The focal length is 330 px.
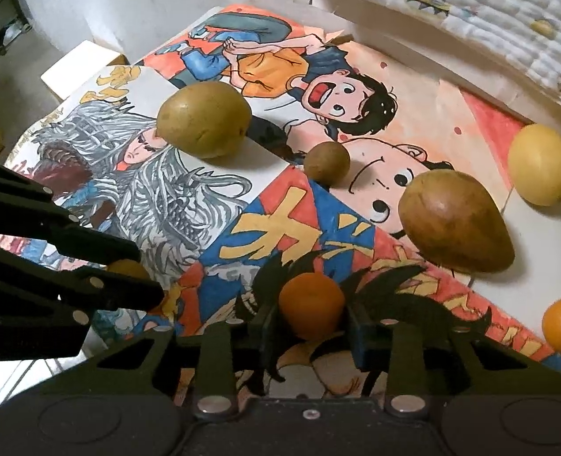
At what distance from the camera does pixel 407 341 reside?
3.17 inches

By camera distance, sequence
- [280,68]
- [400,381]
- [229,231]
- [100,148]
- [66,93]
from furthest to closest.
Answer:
[66,93], [280,68], [100,148], [229,231], [400,381]

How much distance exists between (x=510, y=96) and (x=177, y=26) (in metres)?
0.542

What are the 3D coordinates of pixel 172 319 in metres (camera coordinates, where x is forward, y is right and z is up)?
(0.181, -0.064, -0.053)

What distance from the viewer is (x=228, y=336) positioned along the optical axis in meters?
0.089

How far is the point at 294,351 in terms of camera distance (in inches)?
6.60

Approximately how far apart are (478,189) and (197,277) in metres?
0.166

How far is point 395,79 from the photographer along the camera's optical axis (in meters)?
0.261

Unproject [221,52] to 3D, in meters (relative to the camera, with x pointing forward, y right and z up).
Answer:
(0.294, -0.063, 0.175)

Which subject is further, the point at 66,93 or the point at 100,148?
the point at 66,93

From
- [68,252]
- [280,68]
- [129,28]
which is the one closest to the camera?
[68,252]

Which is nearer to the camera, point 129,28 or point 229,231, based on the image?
point 229,231

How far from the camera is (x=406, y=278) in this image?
179 millimetres

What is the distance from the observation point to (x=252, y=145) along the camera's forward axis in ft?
0.779

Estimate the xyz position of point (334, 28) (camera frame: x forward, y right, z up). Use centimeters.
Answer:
(28.7, 5.0, 20.3)

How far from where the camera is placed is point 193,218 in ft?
0.695

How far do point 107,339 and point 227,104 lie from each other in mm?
165

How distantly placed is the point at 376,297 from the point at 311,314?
0.057m

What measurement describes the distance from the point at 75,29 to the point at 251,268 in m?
1.530

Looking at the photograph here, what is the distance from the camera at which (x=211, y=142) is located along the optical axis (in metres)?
0.205

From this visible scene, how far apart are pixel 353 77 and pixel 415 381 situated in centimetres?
26.9

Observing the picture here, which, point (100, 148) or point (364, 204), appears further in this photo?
point (100, 148)

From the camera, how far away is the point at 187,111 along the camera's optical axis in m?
0.200
